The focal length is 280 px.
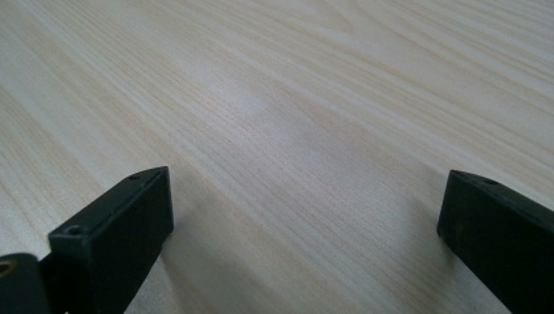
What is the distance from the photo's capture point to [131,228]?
0.200 ft

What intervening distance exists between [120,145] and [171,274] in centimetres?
5.6

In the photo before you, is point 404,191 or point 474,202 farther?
point 404,191

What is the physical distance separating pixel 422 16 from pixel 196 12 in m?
0.118

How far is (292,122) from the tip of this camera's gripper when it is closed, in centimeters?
2.4

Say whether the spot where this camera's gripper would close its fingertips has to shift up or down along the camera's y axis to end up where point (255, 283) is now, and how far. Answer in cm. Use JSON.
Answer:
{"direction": "down", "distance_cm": 3.2}

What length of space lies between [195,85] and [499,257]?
0.121m

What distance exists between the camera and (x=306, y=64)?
0.433ft

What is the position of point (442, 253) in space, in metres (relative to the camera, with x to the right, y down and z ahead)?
(0.056, 0.032, 0.095)

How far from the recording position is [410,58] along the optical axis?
134mm

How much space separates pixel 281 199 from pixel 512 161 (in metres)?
0.091

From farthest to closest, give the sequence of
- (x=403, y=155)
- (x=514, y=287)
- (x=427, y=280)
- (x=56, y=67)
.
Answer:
(x=56, y=67) → (x=403, y=155) → (x=427, y=280) → (x=514, y=287)

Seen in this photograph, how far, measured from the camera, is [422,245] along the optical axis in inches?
3.77

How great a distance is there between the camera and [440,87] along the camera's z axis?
0.413 feet

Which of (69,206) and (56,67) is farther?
(56,67)

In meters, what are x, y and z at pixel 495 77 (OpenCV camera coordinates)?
(0.100, -0.036, 0.128)

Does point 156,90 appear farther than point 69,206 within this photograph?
Yes

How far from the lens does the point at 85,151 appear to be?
11.2cm

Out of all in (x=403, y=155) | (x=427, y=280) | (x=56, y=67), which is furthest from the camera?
(x=56, y=67)

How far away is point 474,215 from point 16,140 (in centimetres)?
16.5

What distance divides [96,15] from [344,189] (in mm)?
155

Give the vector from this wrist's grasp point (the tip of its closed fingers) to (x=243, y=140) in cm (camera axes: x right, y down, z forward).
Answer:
(-2.2, -1.5, 0.2)

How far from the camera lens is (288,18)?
0.146 meters

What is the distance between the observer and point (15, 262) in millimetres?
43

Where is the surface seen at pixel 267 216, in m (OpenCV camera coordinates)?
(-0.003, 0.021, 0.100)

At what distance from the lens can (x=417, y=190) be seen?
0.104m

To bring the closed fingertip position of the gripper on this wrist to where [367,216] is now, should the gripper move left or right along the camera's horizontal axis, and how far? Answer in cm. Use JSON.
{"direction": "right", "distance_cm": 2.4}
